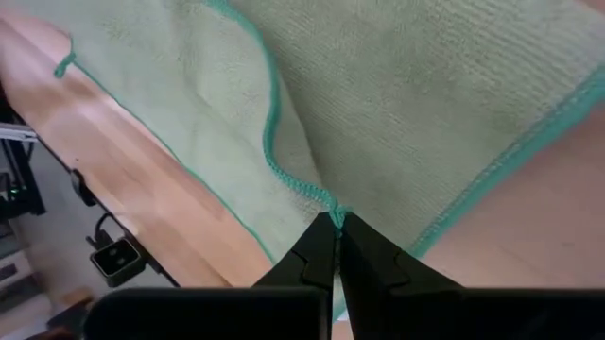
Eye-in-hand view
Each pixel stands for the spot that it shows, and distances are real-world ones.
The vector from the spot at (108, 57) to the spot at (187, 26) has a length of 13.0 cm.
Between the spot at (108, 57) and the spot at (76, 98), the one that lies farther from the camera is the spot at (76, 98).
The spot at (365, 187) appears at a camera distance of 16.2 cm.
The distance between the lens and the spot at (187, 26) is 19.7 cm.
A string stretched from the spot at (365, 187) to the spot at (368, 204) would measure 1.0 cm.
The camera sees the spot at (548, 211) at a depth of 11.7 cm.
